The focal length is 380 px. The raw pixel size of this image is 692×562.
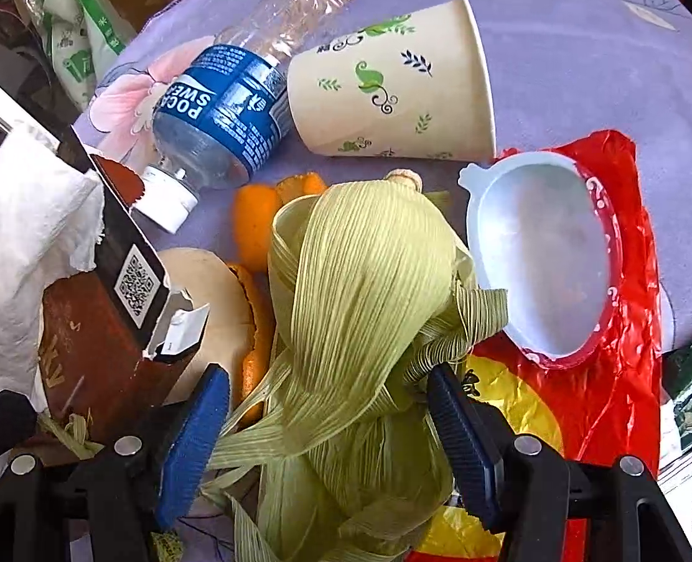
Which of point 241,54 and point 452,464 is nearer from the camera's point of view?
point 452,464

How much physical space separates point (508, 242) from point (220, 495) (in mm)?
145

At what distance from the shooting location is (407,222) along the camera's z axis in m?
0.10

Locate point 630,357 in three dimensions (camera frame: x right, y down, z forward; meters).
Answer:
(0.097, 0.026, 0.101)

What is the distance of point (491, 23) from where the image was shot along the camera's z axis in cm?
19.9

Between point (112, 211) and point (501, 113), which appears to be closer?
point (112, 211)

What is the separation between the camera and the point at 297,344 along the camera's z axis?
0.334 feet

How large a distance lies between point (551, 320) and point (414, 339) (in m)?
0.05

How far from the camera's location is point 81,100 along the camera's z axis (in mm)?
813

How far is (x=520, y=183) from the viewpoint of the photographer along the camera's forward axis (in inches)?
4.68

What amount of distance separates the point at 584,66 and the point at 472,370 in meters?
0.19

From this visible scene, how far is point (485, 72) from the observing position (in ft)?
0.37

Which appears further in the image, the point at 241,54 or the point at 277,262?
the point at 241,54

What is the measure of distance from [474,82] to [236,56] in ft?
0.34

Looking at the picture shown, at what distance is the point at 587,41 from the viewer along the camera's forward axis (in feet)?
0.58

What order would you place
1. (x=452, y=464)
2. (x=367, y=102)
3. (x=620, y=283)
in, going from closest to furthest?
(x=452, y=464)
(x=620, y=283)
(x=367, y=102)

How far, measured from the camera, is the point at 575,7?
0.631ft

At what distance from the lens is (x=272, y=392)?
0.361 ft

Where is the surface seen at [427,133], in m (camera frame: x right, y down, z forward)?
(0.031, -0.055, 0.133)

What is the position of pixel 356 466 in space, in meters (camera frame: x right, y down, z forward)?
(0.004, 0.059, 0.111)

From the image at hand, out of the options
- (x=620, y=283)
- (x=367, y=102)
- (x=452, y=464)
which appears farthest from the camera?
(x=367, y=102)

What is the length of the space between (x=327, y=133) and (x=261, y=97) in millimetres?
38

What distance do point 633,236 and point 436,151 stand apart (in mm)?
84
